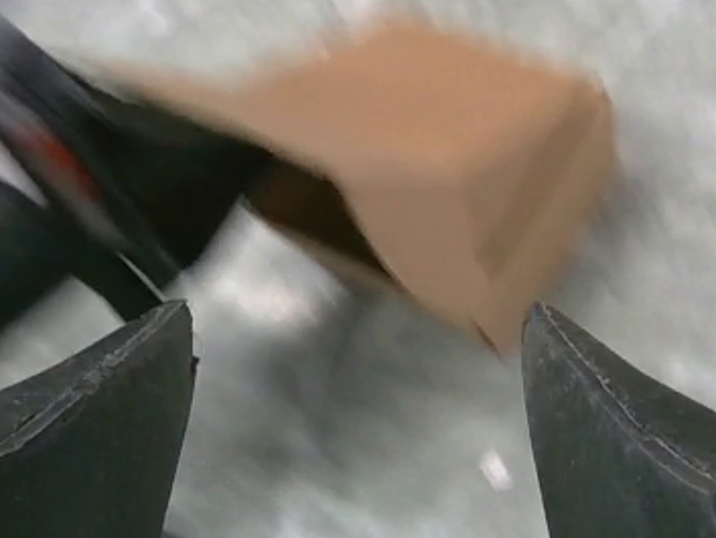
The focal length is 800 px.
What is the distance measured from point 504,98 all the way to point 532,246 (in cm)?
5.8

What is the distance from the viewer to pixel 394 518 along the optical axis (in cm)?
32.6

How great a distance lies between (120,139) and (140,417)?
148 mm

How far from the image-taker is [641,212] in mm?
335

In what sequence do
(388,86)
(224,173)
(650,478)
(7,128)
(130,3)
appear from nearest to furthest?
(650,478)
(7,128)
(388,86)
(224,173)
(130,3)

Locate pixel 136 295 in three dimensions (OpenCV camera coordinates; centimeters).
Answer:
(-7.4, 0.8, 26.9)

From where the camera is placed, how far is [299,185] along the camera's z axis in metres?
0.34

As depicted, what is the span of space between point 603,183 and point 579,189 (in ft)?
0.09

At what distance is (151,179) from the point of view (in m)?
0.27

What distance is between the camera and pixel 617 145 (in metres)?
0.35

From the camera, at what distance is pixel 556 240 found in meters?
0.31

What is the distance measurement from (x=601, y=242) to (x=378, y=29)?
0.424 feet

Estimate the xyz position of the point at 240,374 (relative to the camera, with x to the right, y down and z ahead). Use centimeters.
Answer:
(-5.4, 4.8, 37.4)

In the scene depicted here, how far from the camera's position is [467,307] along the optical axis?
0.27 metres

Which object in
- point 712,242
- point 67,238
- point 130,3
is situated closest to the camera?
point 67,238

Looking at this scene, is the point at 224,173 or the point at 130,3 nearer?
the point at 224,173

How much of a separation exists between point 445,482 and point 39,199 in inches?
7.45

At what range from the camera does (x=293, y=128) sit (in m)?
0.22

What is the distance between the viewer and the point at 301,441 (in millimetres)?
352

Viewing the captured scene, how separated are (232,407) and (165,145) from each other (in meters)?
0.15

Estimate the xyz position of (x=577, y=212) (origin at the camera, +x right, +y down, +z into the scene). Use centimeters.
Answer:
(8.8, -2.3, 31.8)

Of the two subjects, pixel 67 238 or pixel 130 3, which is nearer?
pixel 67 238

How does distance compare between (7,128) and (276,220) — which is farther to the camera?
(276,220)
